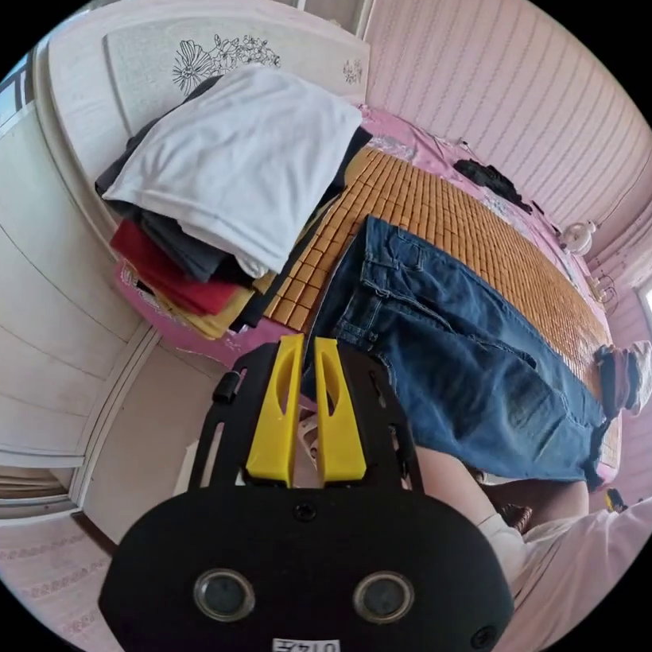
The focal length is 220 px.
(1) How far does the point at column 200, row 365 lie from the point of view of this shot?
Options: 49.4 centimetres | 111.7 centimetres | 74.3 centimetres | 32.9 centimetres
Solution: 74.3 centimetres
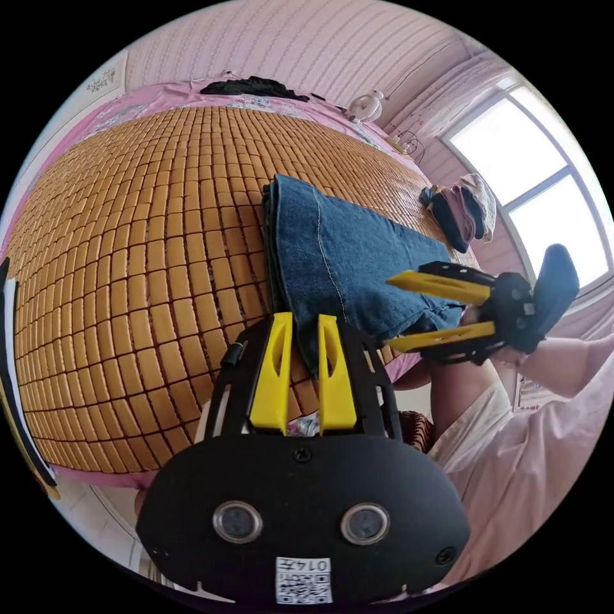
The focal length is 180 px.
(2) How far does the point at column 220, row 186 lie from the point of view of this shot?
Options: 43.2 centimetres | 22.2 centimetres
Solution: 22.2 centimetres
